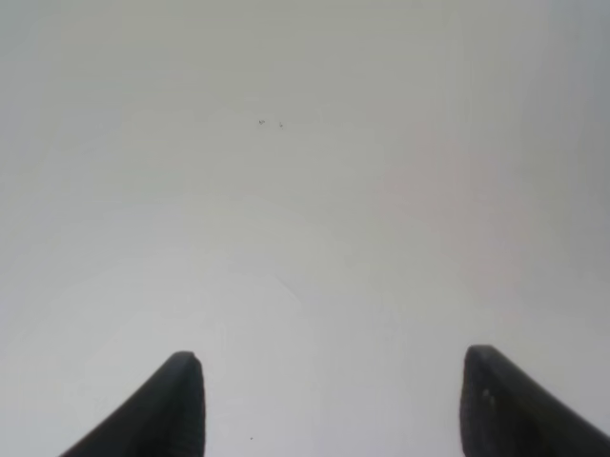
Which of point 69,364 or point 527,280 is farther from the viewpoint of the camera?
point 69,364

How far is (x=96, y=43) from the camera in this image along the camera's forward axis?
298 mm

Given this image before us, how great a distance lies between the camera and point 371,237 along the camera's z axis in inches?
10.07

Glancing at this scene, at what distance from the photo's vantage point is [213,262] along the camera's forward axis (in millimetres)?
285

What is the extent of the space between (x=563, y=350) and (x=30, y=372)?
0.273 meters

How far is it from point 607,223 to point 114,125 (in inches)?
9.07

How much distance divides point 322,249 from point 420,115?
74 mm

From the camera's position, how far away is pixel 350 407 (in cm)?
26.9

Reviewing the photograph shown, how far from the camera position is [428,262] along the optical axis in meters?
0.248

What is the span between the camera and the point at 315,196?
0.861ft

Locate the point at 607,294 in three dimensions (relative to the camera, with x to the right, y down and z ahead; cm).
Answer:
(11.7, 2.7, 22.6)

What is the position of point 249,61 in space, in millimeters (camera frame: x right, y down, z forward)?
(-25, -76, 270)

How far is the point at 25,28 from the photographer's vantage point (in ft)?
1.023

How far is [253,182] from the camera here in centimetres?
27.2

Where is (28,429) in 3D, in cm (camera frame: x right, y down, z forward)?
(-15.3, 11.4, 32.5)

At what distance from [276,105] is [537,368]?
0.519 feet

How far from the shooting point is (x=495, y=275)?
9.53 inches

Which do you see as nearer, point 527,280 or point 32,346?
point 527,280

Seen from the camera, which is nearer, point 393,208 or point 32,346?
point 393,208

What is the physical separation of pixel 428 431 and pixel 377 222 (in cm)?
9.5
